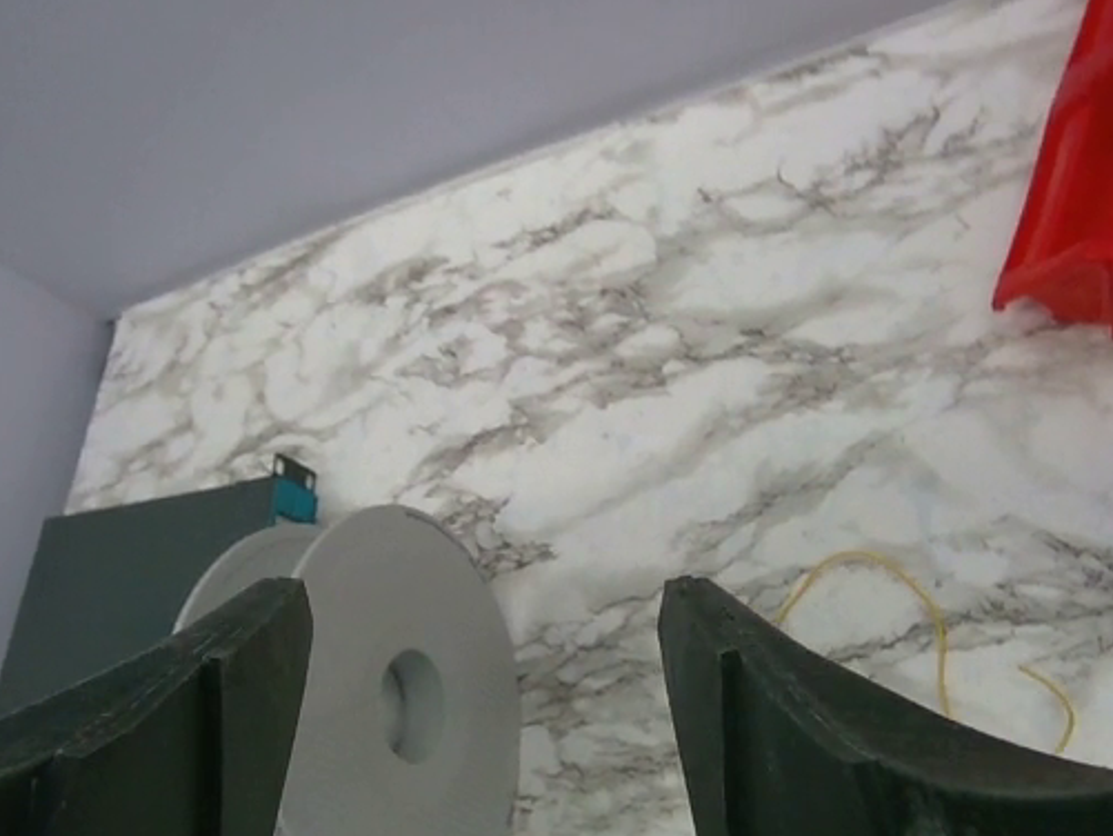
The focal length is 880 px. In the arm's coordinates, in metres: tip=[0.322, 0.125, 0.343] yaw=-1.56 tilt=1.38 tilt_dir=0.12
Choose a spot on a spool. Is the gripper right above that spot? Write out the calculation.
Spool: pixel (403, 779)
Going straight down, the gripper lands at: (867, 810)
Offset right in the image ≈ -0.188 m
Offset up in the image ≈ 0.016 m
Image right, in the arm's axes = (cos(yaw), sin(yaw)) = (cos(-1.56), sin(-1.56)) = (0.011, -1.000)
Image up, in the arm's axes = (-sin(yaw), cos(yaw)) = (1.000, 0.011)
Move = offset right × image right + offset up × image up = -0.188 × (0.011, -1.000) + 0.016 × (1.000, 0.011) = (0.014, 0.188) m
Goal = tip + move = (0.322, 0.125) + (0.014, 0.188) = (0.336, 0.313) m
Distance to move = √(0.014² + 0.188²) = 0.189 m
Lined up (within 0.02 m)? 0.189 ≥ 0.02, so no
